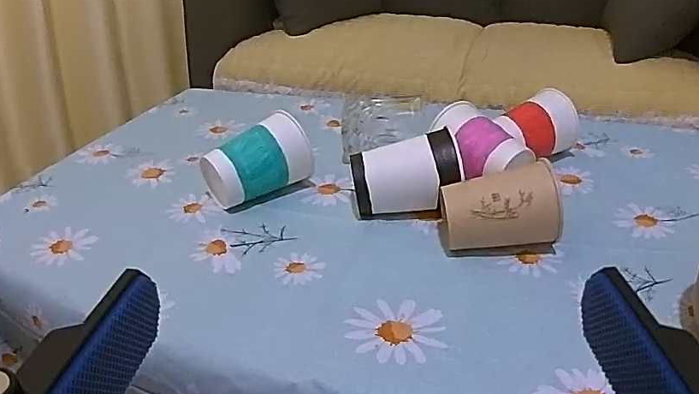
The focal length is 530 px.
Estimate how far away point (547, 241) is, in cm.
39.0
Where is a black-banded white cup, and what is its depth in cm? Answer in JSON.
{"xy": [407, 173], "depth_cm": 43.8}
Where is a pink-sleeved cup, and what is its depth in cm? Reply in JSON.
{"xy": [488, 146], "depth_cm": 47.2}
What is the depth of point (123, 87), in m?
1.248
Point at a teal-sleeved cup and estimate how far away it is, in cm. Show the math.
Pixel: (259, 169)
Endpoints: (211, 192), (307, 137)
Apparent span = √((307 - 211)² + (192 - 137)²) = 111 px
Actual span ≈ 10.3 cm
Distance = focal length · actual span / apparent span = 530 · 10.3 / 111 = 49.2 cm
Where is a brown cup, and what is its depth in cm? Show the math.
Pixel: (501, 218)
Endpoints: (501, 171), (503, 251)
Apparent span = √((503 - 501)² + (251 - 171)²) = 80 px
Actual span ≈ 6.2 cm
Distance = focal length · actual span / apparent span = 530 · 6.2 / 80 = 41.1 cm
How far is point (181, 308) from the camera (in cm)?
34.3
